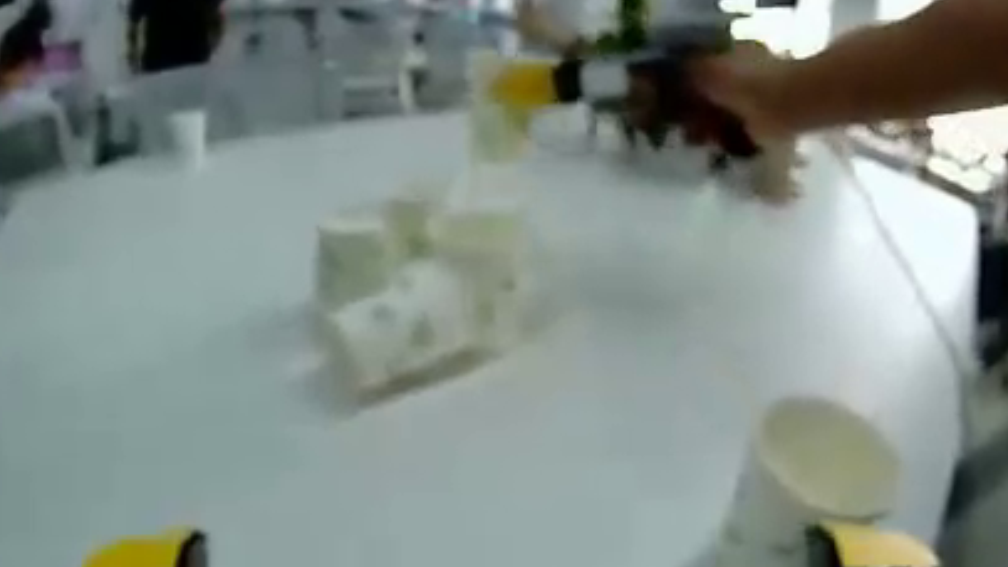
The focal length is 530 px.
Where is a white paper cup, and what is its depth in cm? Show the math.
Position in the image: (407, 328)
Edge pixels: (382, 289), (420, 373)
Apparent span = sqrt((420 - 382)^2 + (373 - 289)^2) = 92 px
True span ≈ 5.7 cm
Distance = focal length * true span / apparent span = 530 * 5.7 / 92 = 32.8 cm
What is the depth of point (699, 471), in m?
0.285
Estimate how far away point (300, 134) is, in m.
0.983
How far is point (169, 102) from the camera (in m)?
0.865
